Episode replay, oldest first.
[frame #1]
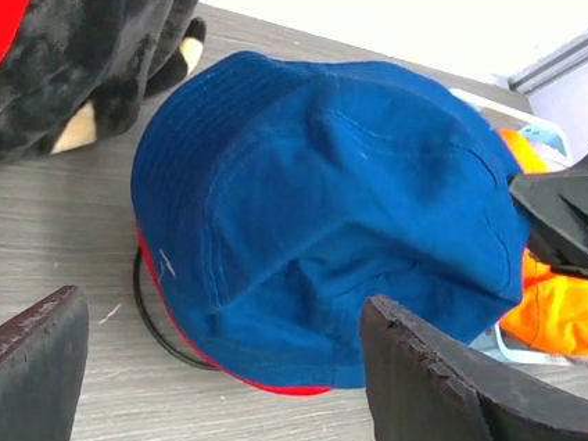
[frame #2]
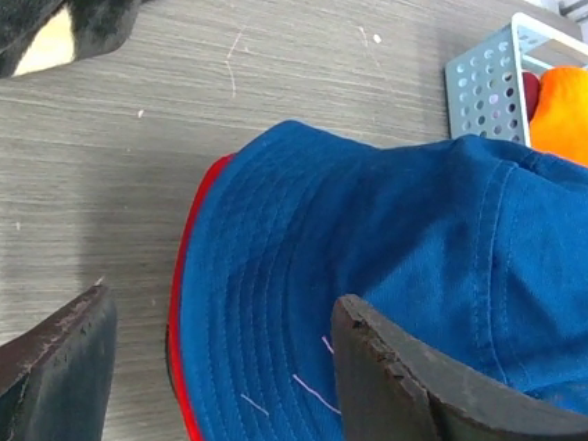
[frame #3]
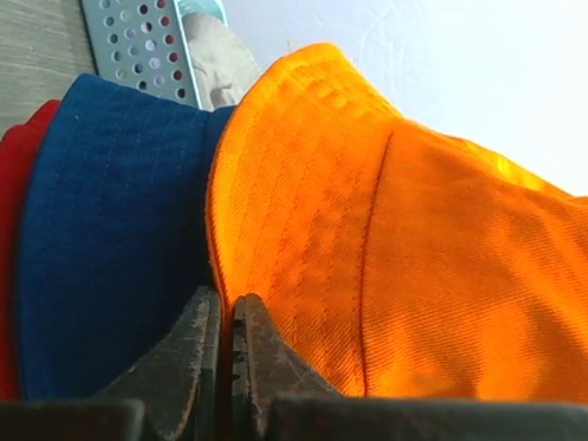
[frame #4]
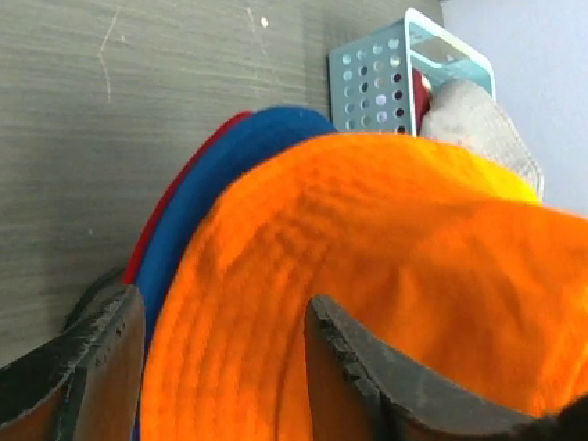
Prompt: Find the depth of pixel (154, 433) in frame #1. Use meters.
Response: Roughly 0.435 m.

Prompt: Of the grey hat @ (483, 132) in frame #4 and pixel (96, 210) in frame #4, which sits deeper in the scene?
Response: The grey hat @ (483, 132) in frame #4 is the farther one.

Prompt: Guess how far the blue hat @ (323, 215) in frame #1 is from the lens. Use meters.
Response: That's 0.258 m.

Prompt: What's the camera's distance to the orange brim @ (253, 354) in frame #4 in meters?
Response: It's roughly 0.215 m from the lens.

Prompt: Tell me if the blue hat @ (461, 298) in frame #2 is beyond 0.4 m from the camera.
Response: No.

